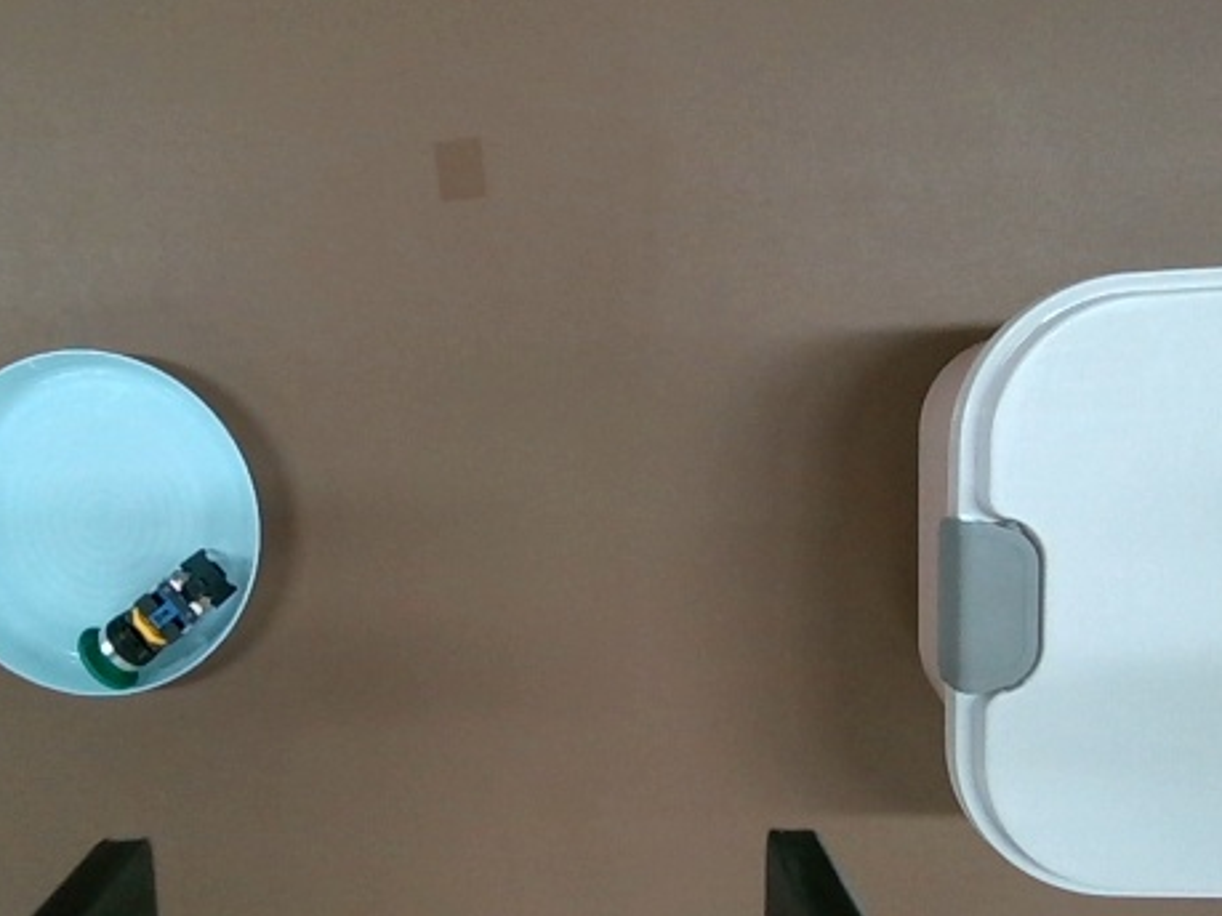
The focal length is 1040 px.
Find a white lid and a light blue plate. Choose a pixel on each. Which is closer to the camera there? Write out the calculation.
White lid: pixel (1183, 749), depth ~ 38.1 cm
Light blue plate: pixel (83, 475), depth ~ 55.6 cm
Compare the depths: 38.1 < 55.6
Closer to the camera: white lid
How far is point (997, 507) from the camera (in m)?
0.372
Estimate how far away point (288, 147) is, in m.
0.529
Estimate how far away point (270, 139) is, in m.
0.529
